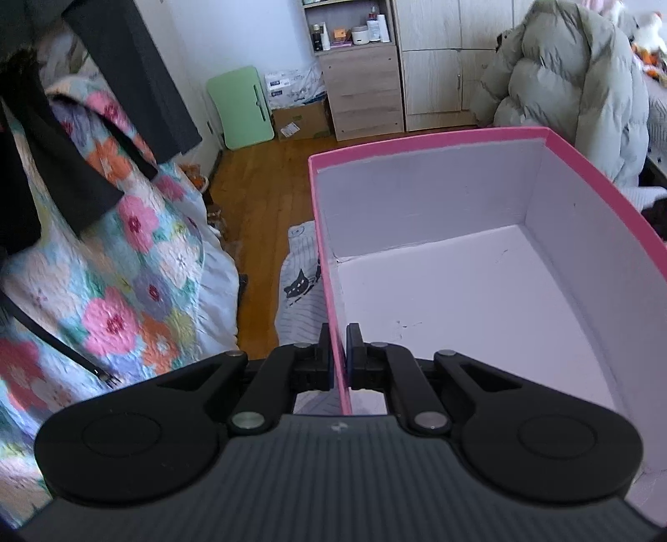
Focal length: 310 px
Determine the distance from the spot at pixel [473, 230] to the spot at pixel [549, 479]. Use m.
Around 0.264 m.

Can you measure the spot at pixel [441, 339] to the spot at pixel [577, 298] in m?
I get 0.131 m.

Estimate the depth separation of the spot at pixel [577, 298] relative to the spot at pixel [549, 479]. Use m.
Looks like 0.172 m.

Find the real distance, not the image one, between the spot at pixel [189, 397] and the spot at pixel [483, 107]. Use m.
That's roughly 1.416 m.

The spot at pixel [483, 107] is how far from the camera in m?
Roughly 1.118 m from the viewpoint.

